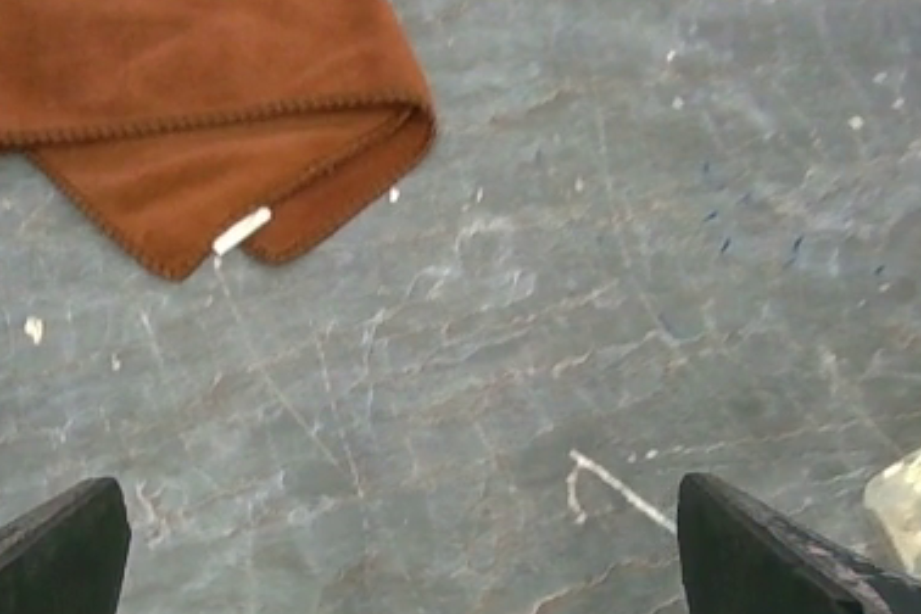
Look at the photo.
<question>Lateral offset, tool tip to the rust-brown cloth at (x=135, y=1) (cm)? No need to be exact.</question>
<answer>left: 11</answer>
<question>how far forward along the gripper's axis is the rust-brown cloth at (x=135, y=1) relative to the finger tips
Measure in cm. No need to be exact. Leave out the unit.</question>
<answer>29</answer>
